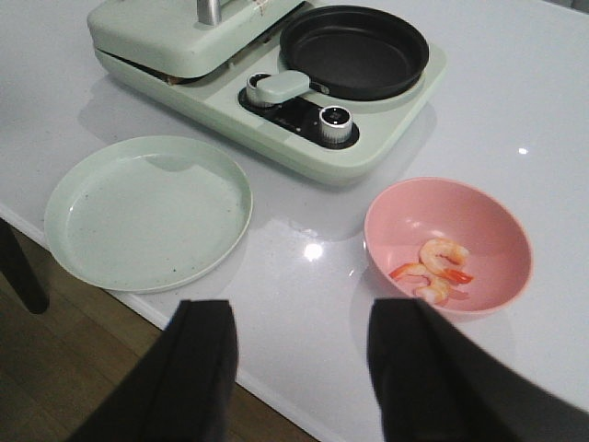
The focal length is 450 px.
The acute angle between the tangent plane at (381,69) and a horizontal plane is 2°.
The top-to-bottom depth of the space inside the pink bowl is 0.049 m.
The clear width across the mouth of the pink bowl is 0.125 m.
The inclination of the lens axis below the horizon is 52°.
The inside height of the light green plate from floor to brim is 0.016 m.
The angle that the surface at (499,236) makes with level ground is 65°.
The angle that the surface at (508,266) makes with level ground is 62°.
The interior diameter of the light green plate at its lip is 0.177 m.
